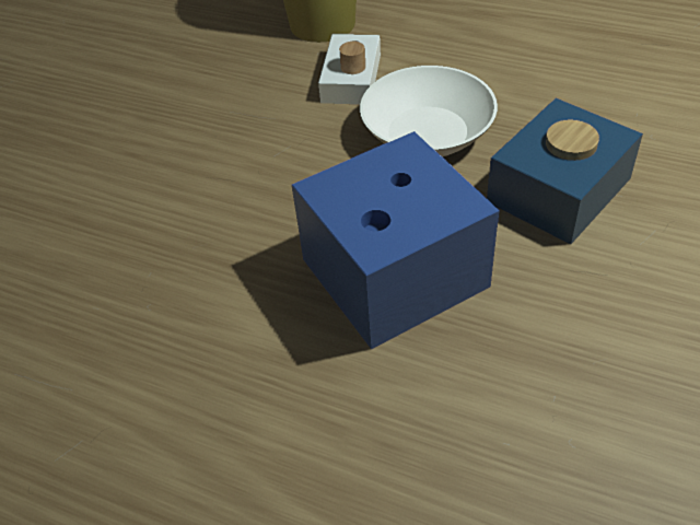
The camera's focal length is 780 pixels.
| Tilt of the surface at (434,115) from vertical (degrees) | 90° |
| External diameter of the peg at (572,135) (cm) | 3 cm |
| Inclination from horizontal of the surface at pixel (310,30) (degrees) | 84° |
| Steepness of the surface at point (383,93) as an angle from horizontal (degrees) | 55° |
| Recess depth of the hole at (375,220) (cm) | 1 cm |
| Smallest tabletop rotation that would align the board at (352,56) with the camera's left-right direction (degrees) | 82° |
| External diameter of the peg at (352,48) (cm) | 2 cm |
